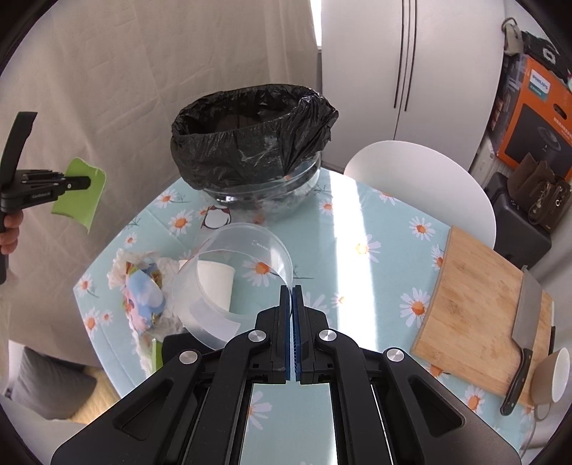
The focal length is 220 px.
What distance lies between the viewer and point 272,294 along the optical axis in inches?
11.97

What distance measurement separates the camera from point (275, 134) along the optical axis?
0.232 meters

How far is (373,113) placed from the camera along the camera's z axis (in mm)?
1067

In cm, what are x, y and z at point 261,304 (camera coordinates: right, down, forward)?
(-3.3, 9.3, 29.7)

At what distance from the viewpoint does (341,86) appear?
3.435ft

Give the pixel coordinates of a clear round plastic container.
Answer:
[232,279]

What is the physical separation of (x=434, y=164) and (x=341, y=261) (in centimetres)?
31.7

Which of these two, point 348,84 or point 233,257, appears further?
point 348,84

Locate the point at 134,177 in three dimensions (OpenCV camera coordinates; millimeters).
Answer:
(-478, -192, 560)

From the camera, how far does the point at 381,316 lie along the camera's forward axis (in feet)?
0.878

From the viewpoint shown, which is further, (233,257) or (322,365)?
(233,257)

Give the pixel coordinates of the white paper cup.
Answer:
[215, 283]

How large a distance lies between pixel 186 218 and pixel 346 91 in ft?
3.921

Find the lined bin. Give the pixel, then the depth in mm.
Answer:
[250, 140], 231 mm

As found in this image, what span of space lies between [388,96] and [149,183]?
1219 mm

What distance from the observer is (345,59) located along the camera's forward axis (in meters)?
0.897

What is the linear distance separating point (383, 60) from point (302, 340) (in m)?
1.289

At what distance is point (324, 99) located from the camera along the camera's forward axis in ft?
0.767

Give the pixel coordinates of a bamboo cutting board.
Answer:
(479, 311)

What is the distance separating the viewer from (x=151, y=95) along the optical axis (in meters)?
0.465

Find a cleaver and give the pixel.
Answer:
(524, 329)

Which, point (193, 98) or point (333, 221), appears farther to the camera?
point (193, 98)

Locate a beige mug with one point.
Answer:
[552, 376]
